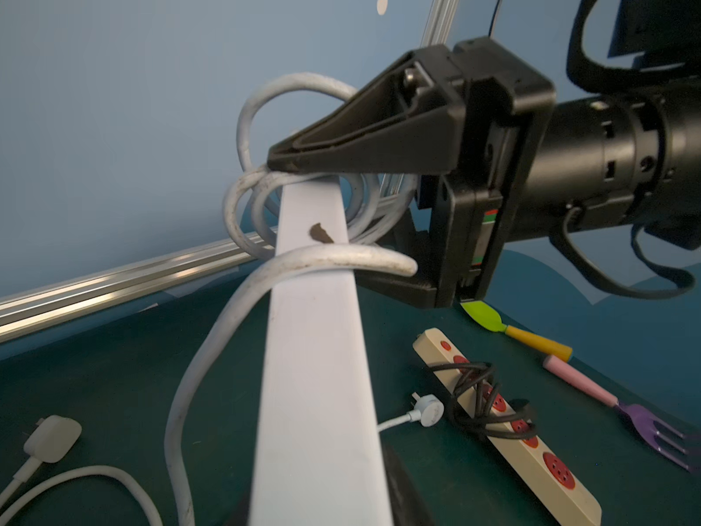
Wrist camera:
Q: How far away from the viewer does point (76, 41) sit?
A: 25.5 centimetres
Q: How far away from the viewer does point (27, 475) sit?
A: 21.3 centimetres
Q: How far away from the viewer does point (57, 131) sit?
A: 26.8 centimetres
Q: How far away from the viewer does point (323, 298) sit?
A: 7.7 centimetres
Q: How far away from the viewer does point (550, 427) sit?
A: 41.7 centimetres
Q: How far away from the viewer does point (603, 180) sit?
A: 12.9 centimetres
